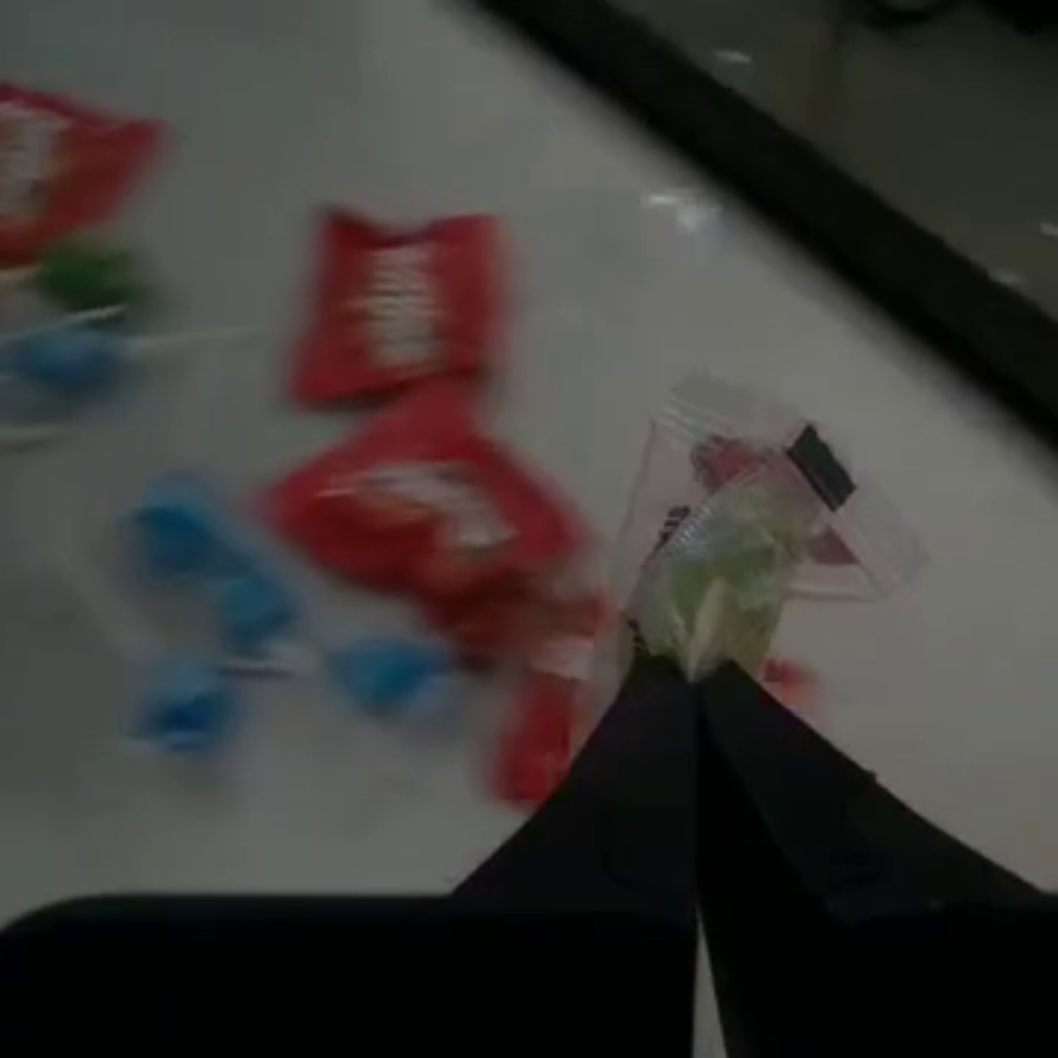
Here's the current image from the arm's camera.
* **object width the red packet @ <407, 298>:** 6.5 cm.
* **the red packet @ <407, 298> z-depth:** 32.8 cm.
